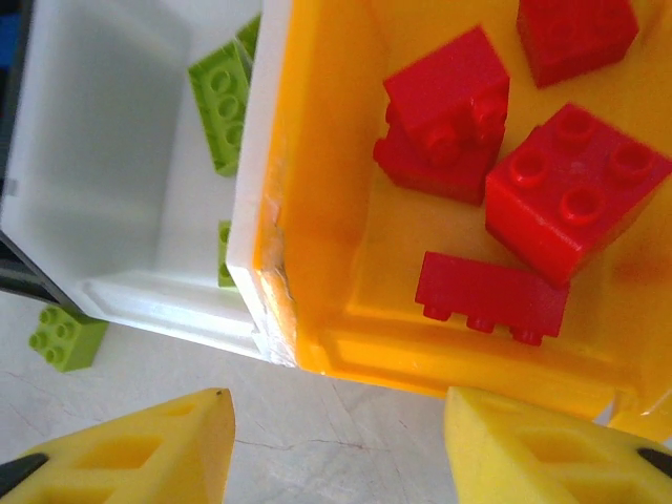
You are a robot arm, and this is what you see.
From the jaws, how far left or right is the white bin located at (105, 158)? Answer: My estimate is 4.3 inches to the left.
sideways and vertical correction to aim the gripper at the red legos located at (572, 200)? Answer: Shift 2.3 inches to the right and 1.6 inches up.
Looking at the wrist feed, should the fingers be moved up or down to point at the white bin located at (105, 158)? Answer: Needs to go up.
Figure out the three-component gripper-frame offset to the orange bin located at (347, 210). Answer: 0.2 inches to the right, 0.6 inches up and 3.4 inches forward, relative to the hand.
